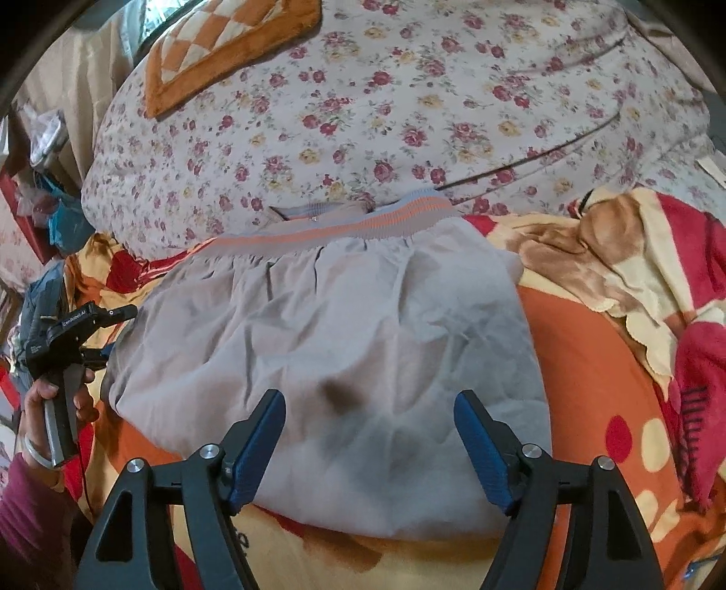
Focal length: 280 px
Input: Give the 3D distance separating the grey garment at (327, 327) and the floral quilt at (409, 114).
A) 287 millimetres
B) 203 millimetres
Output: A) 287 millimetres
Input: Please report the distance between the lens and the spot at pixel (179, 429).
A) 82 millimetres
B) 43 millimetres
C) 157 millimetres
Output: C) 157 millimetres
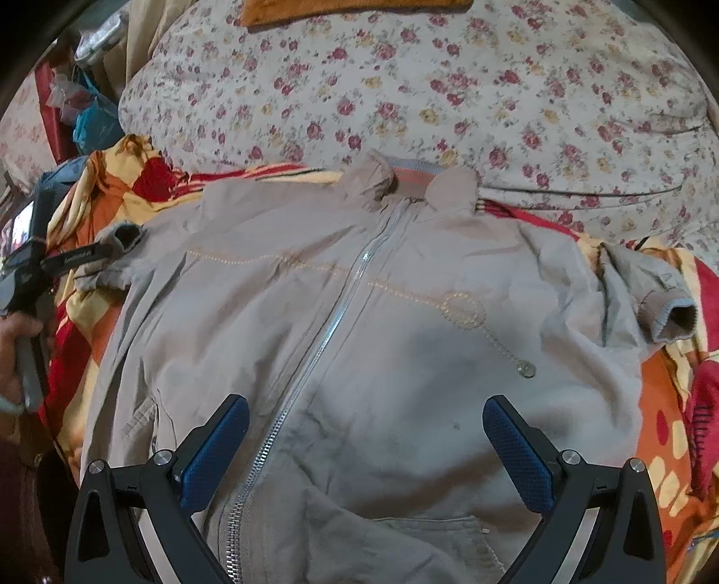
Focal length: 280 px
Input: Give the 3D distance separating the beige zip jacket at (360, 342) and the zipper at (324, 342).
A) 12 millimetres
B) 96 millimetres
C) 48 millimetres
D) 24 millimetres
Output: D) 24 millimetres
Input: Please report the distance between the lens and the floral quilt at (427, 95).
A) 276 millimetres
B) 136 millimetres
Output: A) 276 millimetres
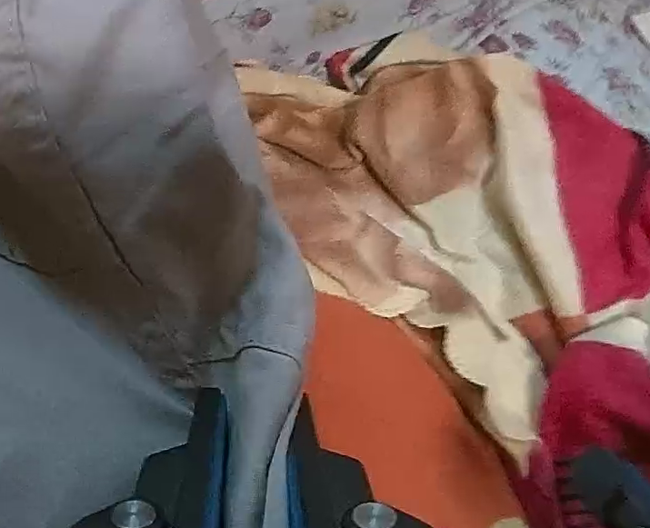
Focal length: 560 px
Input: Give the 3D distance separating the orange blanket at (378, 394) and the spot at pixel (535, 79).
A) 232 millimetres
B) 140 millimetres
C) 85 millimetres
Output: A) 232 millimetres
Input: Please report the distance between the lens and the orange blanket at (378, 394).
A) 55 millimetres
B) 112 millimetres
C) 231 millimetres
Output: C) 231 millimetres
